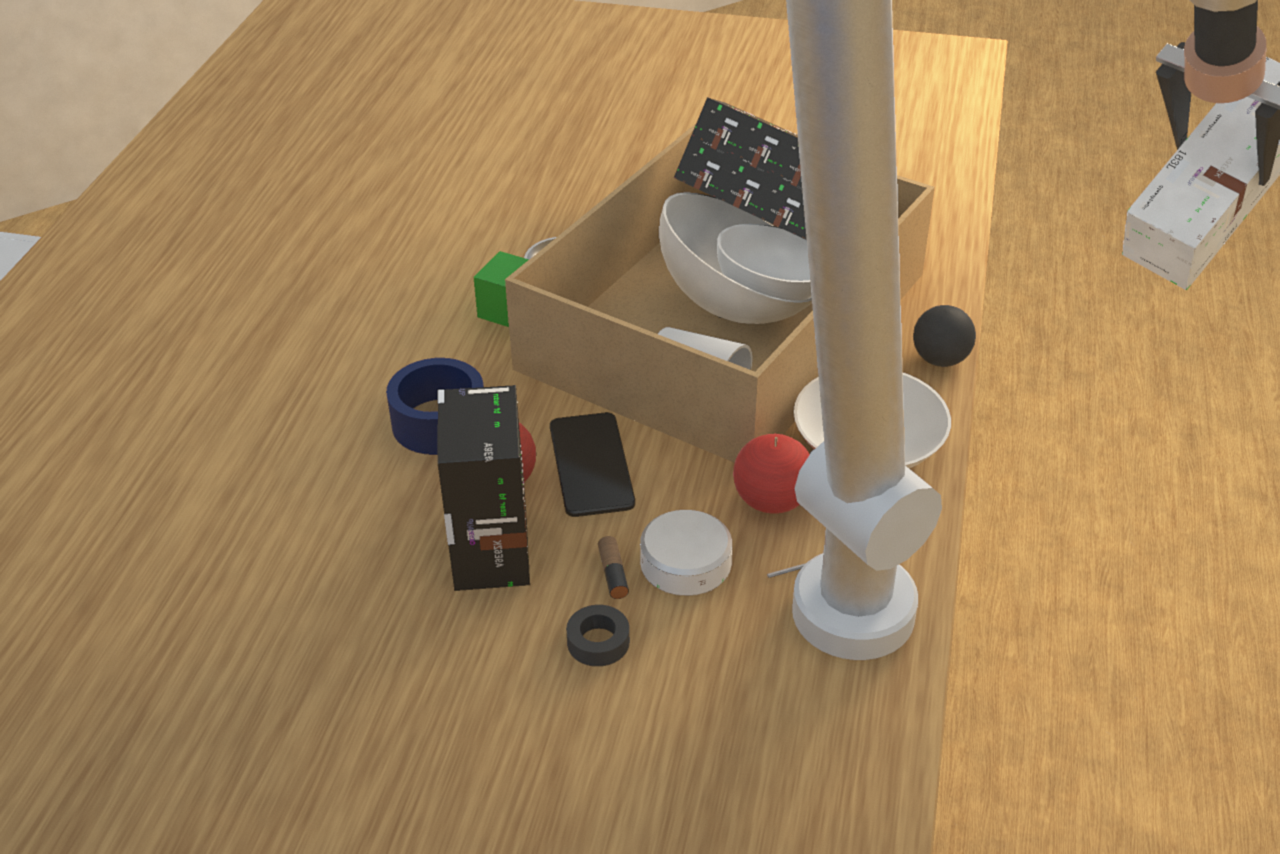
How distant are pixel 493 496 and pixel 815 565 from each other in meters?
0.30

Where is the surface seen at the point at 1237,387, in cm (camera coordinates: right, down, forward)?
(118.9, -7.9, 298.4)

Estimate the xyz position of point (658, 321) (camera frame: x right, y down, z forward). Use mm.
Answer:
(21, -119, 1689)

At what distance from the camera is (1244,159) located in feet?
4.16

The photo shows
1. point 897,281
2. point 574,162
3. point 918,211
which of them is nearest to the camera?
point 897,281

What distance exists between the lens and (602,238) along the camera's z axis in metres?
1.68

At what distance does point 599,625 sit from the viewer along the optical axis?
1.35m

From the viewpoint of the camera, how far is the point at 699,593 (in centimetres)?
137.4

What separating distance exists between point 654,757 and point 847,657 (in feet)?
0.65

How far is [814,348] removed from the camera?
60.35 inches

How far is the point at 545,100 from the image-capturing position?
2079 millimetres

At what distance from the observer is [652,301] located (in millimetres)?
1718

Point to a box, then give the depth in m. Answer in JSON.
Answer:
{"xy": [746, 165], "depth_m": 1.649}

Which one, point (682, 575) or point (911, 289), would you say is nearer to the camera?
point (682, 575)

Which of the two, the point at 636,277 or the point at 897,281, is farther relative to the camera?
the point at 636,277

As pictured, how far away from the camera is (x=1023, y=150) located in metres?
3.67

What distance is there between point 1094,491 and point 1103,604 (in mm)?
283

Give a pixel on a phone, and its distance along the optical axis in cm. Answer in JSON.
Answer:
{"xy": [591, 465], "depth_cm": 150.2}

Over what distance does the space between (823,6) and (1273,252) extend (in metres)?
2.77
